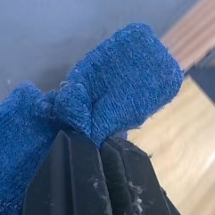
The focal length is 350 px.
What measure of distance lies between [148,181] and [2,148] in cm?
4.8

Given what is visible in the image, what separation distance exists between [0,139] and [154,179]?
0.163ft

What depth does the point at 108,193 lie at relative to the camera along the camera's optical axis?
7.1cm

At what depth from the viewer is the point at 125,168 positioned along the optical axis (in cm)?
8.0

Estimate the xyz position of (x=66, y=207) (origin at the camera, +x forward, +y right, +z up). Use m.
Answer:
(0.063, -0.008, -0.018)

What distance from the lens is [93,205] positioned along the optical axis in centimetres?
6.4

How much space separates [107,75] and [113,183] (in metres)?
0.042

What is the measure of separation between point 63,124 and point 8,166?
0.021 meters

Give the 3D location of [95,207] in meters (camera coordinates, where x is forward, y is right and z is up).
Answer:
(0.063, -0.002, -0.018)

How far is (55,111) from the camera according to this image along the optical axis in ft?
0.337

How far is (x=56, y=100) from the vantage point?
10.4cm

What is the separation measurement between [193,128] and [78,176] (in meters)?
0.402

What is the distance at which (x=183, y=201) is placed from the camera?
357 millimetres

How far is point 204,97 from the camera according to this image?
0.523 meters

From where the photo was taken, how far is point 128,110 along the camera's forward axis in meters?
0.103

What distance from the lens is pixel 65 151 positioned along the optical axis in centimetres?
8.2

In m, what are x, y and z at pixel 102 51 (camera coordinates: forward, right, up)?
(0.113, -0.002, 0.018)
